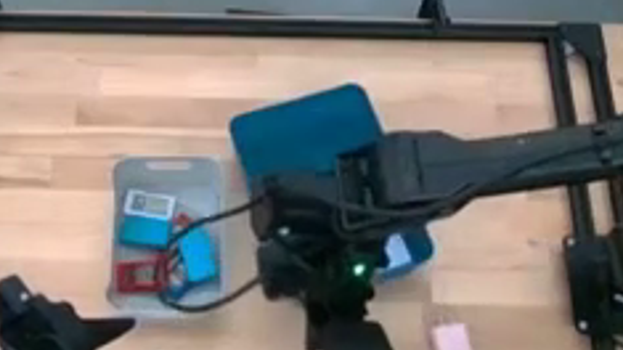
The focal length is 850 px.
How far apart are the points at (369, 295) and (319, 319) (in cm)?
5.3
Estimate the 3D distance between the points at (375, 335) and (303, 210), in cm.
13.7
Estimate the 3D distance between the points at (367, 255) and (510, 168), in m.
0.157
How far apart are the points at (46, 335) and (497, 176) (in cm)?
36.7
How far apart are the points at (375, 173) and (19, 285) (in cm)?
29.9
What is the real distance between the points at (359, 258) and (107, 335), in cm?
23.6
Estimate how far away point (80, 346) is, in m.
0.571
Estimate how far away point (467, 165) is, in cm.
67.9
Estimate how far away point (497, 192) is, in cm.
69.0
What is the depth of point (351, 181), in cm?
72.0
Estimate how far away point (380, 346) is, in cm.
74.6
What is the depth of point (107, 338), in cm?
68.9
